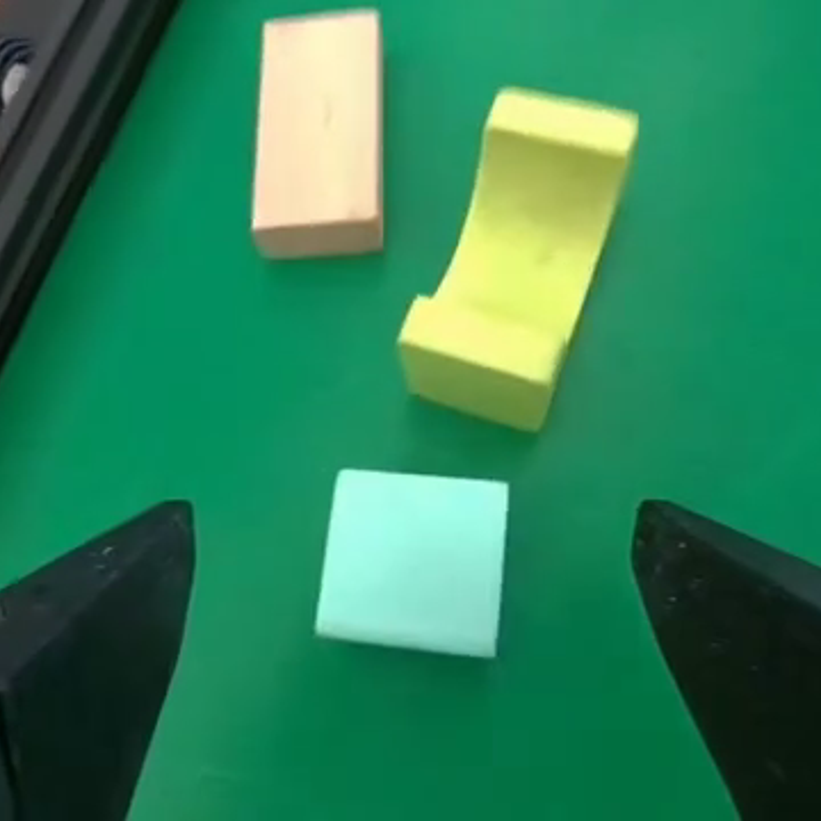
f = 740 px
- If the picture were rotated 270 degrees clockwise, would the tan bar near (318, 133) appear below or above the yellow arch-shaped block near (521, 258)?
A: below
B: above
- A
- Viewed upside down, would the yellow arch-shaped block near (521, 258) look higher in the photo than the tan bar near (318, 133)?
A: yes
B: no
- A
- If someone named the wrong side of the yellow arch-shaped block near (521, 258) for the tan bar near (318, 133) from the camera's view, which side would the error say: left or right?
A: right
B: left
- A
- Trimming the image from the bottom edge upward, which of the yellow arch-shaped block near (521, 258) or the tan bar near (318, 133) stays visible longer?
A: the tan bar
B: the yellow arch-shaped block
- A
